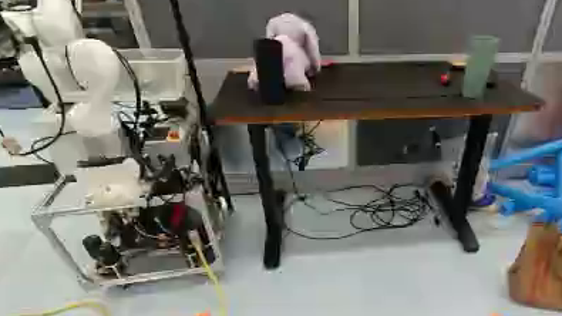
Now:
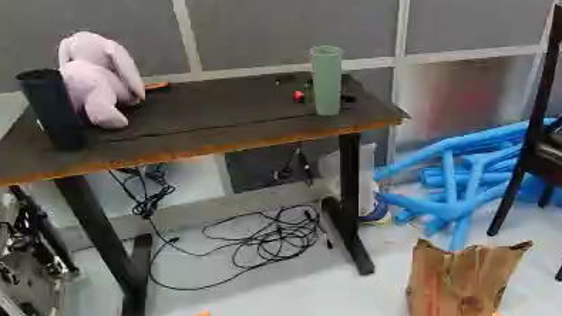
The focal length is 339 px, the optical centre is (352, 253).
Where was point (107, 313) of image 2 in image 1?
[252, 245]
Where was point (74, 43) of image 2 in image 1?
[280, 22]
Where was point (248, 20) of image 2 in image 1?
[406, 12]
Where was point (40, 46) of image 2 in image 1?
[244, 23]
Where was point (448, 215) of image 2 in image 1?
[559, 211]
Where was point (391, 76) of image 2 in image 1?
[523, 72]
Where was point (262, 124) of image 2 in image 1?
[415, 100]
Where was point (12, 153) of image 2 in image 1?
[233, 100]
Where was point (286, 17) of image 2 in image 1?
[439, 11]
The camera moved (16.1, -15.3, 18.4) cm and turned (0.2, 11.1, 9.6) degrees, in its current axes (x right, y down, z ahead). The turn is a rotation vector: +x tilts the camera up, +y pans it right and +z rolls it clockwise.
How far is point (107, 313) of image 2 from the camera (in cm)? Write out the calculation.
Match in image 1: (252, 245)
Lens distortion: small
With the camera's turn undone = (252, 245) rotated by (-0.2, -11.1, -9.6) degrees = (176, 270)
Shift in x = 176 - 107 = 69 px
Pixels from centre = 176 - 352 = -176 px
Depth = (focal length * move right - pixels from centre * move ahead) / shift = (339 * 16.1 - (-176) * 18.4) / 69 = (5457.9 - (-3238.4)) / 69 = 8696.3 / 69 = 126.0 cm
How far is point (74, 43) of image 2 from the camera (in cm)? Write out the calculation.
Match in image 1: (280, 22)
Lens distortion: too large to triangulate
Depth: about 89.1 cm
